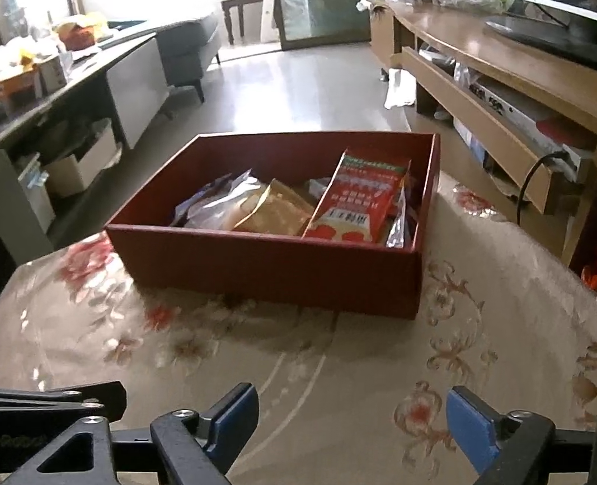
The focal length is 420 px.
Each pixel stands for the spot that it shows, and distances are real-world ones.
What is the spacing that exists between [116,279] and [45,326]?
0.092 metres

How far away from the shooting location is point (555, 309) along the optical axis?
0.277 meters

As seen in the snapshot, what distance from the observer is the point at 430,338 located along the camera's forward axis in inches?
11.07

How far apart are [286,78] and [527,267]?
184.3 cm

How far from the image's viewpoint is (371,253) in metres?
0.267

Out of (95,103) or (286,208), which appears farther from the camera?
(95,103)

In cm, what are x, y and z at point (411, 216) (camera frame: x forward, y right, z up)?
(33.6, 9.2, 2.2)

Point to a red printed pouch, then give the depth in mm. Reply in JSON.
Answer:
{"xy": [356, 199], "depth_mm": 333}

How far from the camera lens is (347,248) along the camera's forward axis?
0.891 ft

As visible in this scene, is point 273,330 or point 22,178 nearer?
point 273,330

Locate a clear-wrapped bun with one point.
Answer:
(222, 205)

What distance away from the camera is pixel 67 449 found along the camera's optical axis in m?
0.072

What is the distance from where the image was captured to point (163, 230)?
32.6 centimetres

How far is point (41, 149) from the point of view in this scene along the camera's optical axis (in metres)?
0.882

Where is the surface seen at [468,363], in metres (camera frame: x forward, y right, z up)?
(0.259, 0.115, -0.082)

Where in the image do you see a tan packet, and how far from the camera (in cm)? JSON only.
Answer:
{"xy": [275, 211], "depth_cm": 33.8}

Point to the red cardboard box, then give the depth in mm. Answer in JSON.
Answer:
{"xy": [267, 267], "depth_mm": 310}

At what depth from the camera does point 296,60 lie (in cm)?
223.1

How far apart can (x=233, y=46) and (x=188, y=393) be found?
324.6 cm

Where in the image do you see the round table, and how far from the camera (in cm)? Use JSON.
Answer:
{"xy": [356, 367], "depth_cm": 27.5}

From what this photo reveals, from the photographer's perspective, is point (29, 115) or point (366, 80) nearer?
point (29, 115)

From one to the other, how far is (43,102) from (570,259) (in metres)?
1.008
